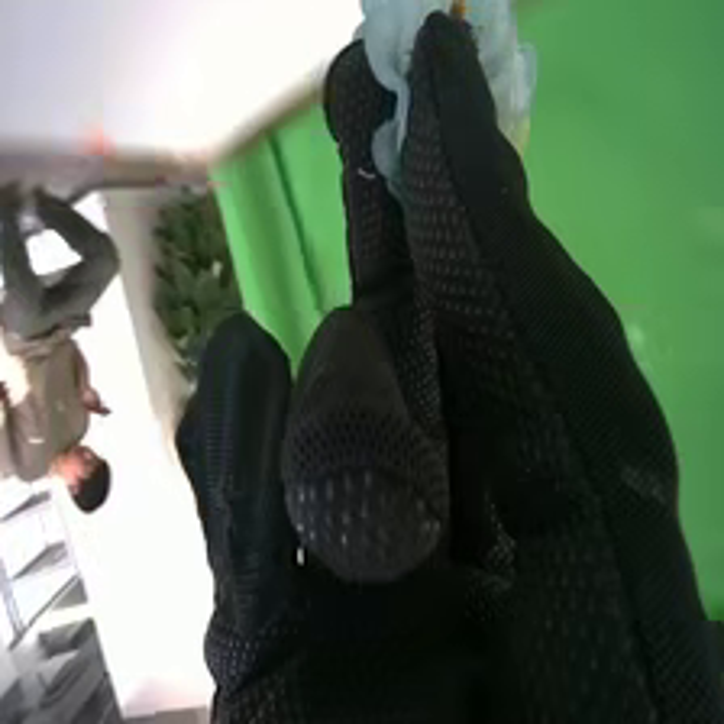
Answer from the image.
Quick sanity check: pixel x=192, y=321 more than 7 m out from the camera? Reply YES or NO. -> NO.
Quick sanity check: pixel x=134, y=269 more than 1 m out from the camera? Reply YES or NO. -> YES.
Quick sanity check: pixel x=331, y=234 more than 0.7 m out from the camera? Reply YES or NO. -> YES.
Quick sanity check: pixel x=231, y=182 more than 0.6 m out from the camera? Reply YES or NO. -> YES.
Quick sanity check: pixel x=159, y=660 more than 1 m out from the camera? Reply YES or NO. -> YES.
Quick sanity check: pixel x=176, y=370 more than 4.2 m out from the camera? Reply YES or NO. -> NO.
